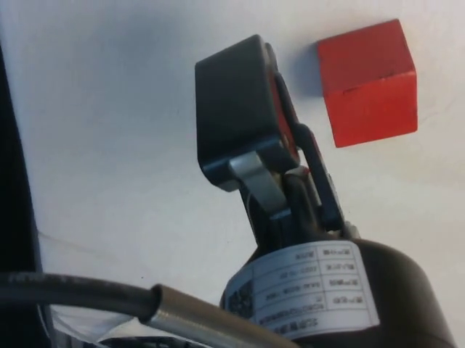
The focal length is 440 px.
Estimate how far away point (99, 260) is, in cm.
52.6
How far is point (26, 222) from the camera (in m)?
0.45
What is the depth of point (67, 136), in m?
0.35
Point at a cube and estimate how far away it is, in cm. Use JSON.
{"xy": [367, 84], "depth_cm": 24.7}
